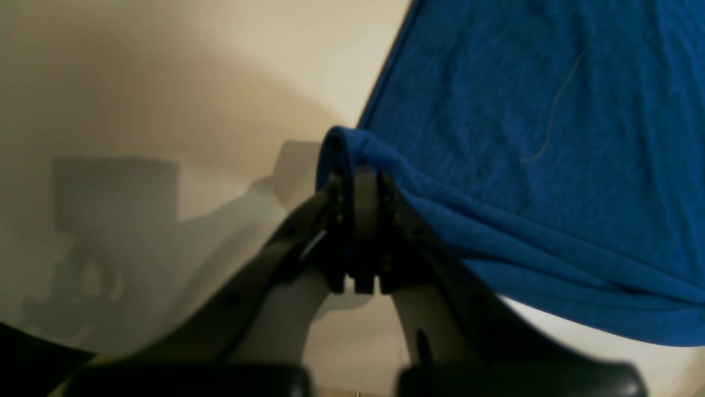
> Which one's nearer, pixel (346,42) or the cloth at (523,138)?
pixel (346,42)
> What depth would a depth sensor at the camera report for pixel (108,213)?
13.9 centimeters
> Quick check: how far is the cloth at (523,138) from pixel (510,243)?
6.0 centimeters
